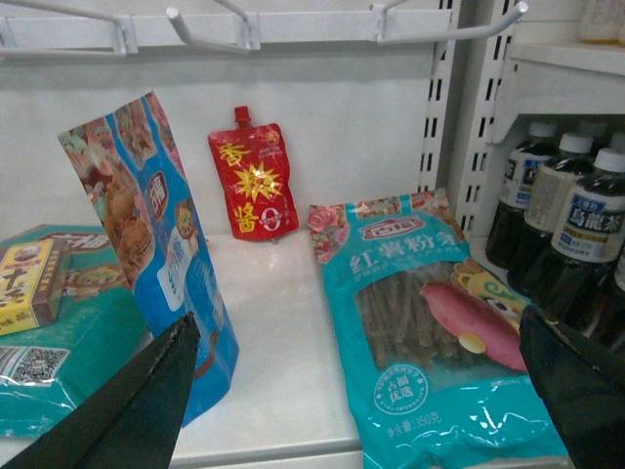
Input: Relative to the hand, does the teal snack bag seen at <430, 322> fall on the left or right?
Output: right
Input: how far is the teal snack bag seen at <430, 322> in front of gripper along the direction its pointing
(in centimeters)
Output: approximately 18.2 cm
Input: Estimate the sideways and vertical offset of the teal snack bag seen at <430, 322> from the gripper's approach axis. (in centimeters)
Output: 8.7 cm to the right / 15.8 cm down
